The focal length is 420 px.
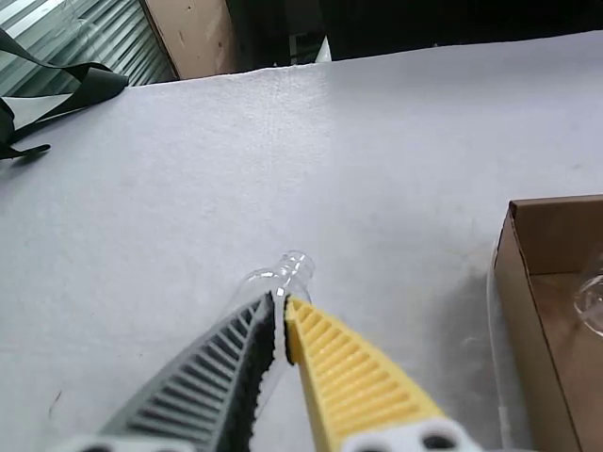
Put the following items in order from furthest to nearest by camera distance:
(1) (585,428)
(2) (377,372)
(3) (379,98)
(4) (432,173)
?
(3) (379,98) > (4) (432,173) > (1) (585,428) > (2) (377,372)

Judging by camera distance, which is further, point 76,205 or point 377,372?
point 76,205

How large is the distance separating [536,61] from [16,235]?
0.46m

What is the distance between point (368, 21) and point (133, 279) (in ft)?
1.43

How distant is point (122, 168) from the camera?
375 mm

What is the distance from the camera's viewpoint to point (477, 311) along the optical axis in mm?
223

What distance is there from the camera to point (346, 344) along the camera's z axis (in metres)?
0.11

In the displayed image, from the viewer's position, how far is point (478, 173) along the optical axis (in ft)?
0.97

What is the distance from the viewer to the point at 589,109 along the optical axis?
0.32 m

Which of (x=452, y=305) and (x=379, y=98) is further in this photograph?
(x=379, y=98)

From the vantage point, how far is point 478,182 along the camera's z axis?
0.949ft

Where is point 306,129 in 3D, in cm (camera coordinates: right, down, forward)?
(0.5, -8.6, 36.8)

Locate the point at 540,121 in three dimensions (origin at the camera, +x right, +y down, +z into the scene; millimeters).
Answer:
(181, -82, 324)

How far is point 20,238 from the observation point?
0.33 metres

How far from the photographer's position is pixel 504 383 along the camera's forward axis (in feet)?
0.64

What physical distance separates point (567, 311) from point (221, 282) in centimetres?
18.9

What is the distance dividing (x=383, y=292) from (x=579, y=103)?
23.5 cm

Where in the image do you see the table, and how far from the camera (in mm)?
(377, 141), 339 mm

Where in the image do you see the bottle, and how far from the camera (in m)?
(283,272), 0.260 m
